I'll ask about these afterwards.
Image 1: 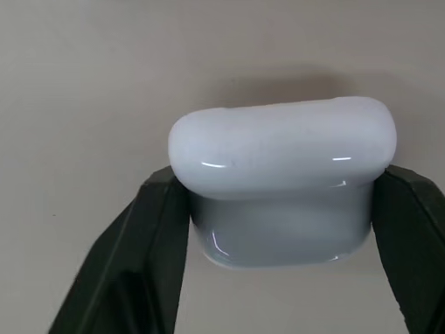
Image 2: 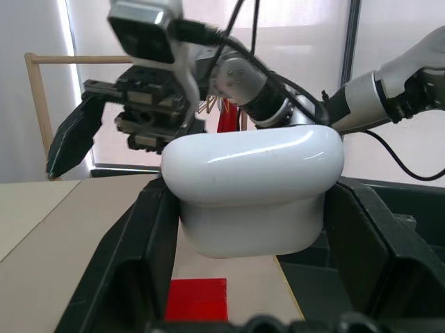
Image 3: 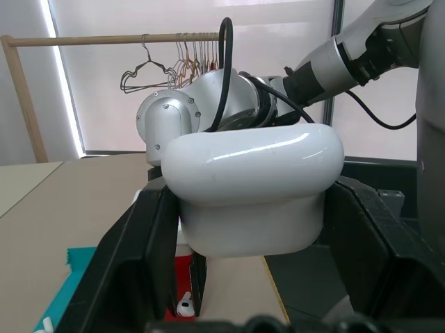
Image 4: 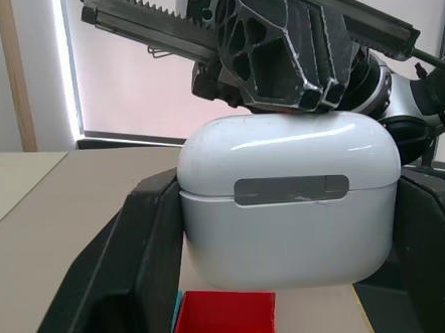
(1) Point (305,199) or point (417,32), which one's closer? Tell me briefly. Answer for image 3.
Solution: Pretty sure it's point (305,199).
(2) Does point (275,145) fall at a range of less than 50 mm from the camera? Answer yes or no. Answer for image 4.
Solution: No.
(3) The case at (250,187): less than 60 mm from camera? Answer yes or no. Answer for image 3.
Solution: No.
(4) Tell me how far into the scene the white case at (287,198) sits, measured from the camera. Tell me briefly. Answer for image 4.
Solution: Around 88 mm.
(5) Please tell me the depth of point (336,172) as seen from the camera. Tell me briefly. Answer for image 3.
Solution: Approximately 79 mm.
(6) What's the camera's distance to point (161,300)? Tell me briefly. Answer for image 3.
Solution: About 70 mm.
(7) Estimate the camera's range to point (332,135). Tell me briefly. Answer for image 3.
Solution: Estimated at 80 mm.
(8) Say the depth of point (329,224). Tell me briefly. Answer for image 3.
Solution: 90 mm.
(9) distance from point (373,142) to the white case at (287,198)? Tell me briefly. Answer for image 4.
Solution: ~23 mm
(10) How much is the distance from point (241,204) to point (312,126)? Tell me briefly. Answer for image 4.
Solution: Close to 24 mm.
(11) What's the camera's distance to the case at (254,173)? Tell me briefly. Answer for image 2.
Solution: Estimated at 75 mm.
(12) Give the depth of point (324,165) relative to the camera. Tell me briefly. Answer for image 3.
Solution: 76 mm or so.
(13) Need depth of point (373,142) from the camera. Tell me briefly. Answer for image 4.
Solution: The camera is 86 mm from point (373,142).
